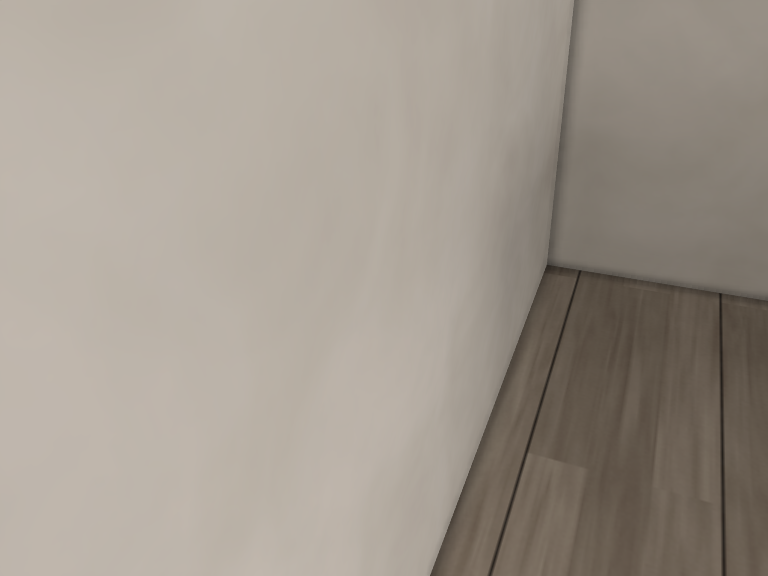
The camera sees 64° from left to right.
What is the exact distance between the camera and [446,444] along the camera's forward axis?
115.7 centimetres

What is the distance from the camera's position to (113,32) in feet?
0.991

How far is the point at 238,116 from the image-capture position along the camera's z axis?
1.326ft

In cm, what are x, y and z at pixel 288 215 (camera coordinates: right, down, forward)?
(-7.5, -5.7, 48.4)

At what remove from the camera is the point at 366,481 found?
77.2cm

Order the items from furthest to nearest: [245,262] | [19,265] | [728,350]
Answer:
[728,350] > [245,262] > [19,265]

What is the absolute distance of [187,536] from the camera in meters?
0.436

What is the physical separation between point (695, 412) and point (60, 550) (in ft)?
5.036

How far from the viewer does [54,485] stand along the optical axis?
319 mm

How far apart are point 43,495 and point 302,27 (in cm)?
34.8

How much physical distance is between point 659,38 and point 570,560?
1279 millimetres

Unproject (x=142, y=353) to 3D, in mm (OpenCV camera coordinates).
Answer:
(-141, 38, 361)

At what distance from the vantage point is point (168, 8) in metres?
0.332

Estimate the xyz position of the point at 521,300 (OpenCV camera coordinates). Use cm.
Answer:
(38.0, 3.5, 170.5)

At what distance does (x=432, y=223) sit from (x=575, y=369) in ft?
3.313

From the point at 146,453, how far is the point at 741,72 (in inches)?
66.86

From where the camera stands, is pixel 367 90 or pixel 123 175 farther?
pixel 367 90

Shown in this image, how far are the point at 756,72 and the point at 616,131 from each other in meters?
0.356

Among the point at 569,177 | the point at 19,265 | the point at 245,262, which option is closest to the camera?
the point at 19,265

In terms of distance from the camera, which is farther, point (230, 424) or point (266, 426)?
point (266, 426)

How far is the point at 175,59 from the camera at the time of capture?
34.3 cm

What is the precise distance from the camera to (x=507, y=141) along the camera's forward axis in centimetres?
117.2

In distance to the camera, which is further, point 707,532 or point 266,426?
point 707,532
